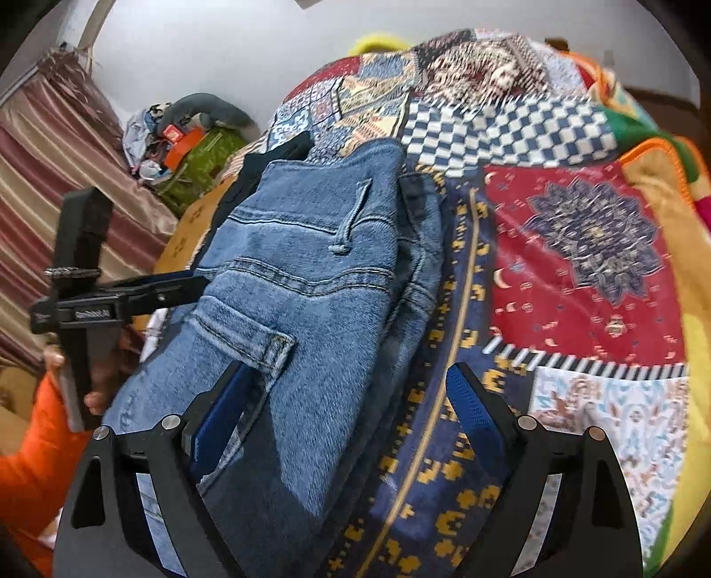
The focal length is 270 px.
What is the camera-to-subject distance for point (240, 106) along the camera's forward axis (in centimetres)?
130.4

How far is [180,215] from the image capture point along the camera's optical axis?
1636 mm

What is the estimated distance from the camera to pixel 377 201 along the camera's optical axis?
0.137 metres

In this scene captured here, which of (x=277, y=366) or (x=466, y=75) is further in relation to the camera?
(x=466, y=75)

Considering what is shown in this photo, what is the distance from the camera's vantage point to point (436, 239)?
155 millimetres

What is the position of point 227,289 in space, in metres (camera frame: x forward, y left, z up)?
(0.140, 0.065, 0.003)

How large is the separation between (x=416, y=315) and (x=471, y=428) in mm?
63

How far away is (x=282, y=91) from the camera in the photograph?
121.5 cm

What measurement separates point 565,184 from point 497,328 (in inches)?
6.23

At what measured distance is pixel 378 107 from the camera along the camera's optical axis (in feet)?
0.977

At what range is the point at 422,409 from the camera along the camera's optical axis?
0.122 m

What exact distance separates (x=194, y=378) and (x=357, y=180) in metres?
0.145

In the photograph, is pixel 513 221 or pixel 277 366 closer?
pixel 277 366

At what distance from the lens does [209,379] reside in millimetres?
116

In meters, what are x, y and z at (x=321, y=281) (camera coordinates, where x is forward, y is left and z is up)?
(0.133, 0.013, 0.007)

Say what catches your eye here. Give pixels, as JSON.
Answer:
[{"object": "orange sleeve", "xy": [31, 466]}]

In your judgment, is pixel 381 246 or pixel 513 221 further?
pixel 513 221

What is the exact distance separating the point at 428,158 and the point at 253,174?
1.277ft
